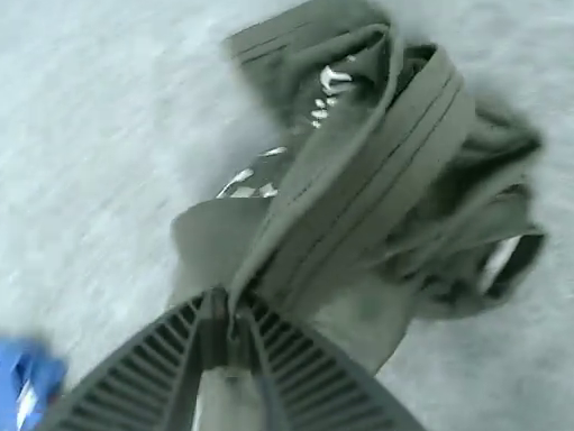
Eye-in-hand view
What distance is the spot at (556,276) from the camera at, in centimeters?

26.5

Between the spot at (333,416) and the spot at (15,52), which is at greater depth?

spot at (15,52)

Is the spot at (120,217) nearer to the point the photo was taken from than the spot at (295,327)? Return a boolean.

False

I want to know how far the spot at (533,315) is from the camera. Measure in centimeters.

26.6

